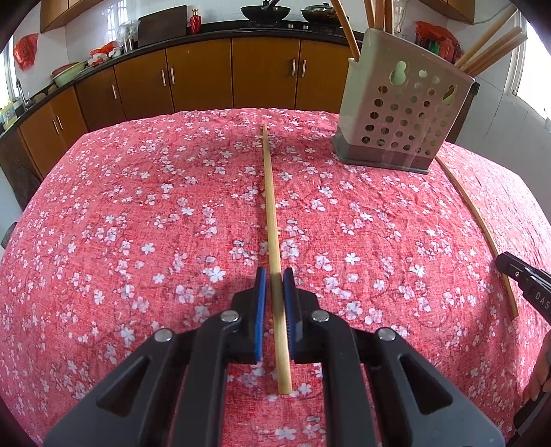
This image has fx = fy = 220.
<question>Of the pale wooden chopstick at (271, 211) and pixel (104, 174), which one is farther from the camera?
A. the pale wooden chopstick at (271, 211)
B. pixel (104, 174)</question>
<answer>B.</answer>
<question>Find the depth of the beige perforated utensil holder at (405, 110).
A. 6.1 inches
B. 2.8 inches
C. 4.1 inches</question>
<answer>A.</answer>
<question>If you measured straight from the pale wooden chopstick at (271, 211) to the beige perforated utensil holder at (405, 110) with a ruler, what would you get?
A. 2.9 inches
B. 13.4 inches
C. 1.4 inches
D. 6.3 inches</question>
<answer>D.</answer>
